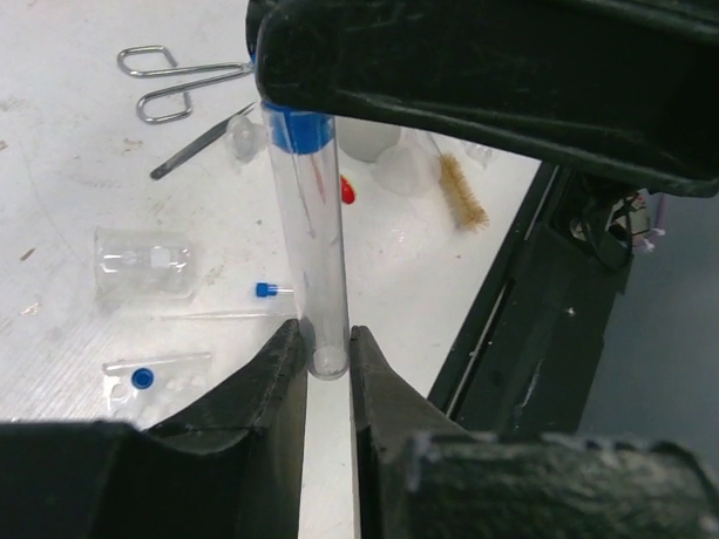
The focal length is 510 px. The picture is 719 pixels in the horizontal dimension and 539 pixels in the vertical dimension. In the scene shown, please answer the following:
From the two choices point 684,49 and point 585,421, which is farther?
point 585,421

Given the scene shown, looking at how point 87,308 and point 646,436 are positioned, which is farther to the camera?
point 646,436

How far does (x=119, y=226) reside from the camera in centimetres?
41.3

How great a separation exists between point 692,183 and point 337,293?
7.4cm

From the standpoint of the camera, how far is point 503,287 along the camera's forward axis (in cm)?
55.7

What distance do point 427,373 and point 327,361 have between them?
0.37m

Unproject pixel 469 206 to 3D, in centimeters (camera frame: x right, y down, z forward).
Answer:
(11.5, -6.6, 53.6)

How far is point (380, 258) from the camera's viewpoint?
0.50 m

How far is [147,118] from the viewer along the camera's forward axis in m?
0.45

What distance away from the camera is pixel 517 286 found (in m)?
0.56

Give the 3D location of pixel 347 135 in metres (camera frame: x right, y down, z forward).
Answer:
(-0.012, -0.132, 0.502)

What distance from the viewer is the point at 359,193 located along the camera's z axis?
51.4cm

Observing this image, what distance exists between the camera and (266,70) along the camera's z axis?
74mm

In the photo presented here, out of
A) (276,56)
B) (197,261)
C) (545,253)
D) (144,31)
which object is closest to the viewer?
(276,56)

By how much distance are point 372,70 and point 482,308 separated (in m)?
0.48

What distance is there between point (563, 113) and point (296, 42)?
45 mm

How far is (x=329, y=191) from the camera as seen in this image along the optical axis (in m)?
0.10
